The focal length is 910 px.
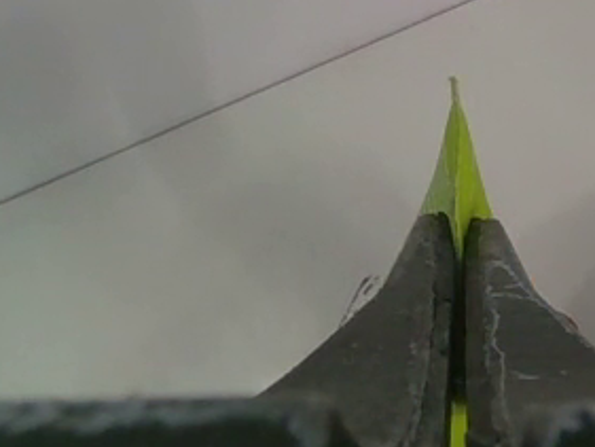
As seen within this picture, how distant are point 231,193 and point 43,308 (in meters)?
0.078

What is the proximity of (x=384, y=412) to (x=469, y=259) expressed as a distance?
49mm

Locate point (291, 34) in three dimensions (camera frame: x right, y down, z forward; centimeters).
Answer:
(-0.2, -7.6, 36.7)

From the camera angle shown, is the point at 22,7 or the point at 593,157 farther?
the point at 593,157

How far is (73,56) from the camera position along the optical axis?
12.41 inches

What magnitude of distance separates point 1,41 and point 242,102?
4.52 inches

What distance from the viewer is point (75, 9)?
11.73 inches

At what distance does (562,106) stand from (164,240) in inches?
6.95

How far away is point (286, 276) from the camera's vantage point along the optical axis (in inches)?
13.92

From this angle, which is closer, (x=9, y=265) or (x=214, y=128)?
(x=9, y=265)

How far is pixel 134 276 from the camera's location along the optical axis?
13.94 inches

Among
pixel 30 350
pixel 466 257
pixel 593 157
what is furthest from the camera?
pixel 593 157

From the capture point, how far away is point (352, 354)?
0.092 metres

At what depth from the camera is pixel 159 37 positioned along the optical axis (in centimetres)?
32.8

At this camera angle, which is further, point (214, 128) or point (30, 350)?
point (214, 128)

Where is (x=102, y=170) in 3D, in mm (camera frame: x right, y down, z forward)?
(-73, -22, 372)

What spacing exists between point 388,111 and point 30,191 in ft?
0.469

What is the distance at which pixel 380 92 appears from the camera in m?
0.390

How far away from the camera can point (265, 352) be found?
0.341 metres

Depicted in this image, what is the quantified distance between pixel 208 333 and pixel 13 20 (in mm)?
127

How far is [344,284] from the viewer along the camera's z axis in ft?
1.155

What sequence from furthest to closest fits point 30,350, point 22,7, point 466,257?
point 30,350 > point 22,7 > point 466,257

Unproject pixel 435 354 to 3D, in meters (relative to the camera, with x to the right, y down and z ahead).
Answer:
(0.014, 0.013, 0.090)
